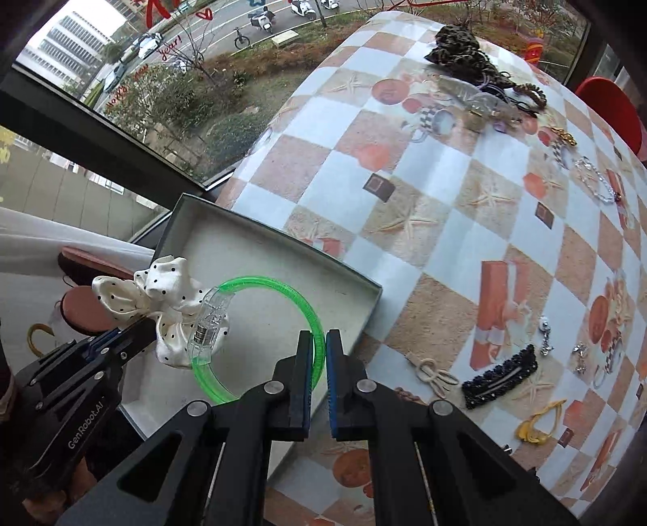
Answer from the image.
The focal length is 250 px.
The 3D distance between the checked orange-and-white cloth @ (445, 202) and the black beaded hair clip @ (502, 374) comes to 15.9 centimeters.
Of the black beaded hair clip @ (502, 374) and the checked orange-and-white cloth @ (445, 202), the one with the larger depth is the checked orange-and-white cloth.
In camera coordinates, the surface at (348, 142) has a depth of 22.2 centimeters.
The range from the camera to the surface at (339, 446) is 18.7 centimeters.
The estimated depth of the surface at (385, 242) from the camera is 20.4 centimeters.
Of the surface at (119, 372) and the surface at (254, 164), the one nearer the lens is the surface at (119, 372).
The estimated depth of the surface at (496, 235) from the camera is 17.9 centimeters.
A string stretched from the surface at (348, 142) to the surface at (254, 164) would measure 10.2 centimeters.
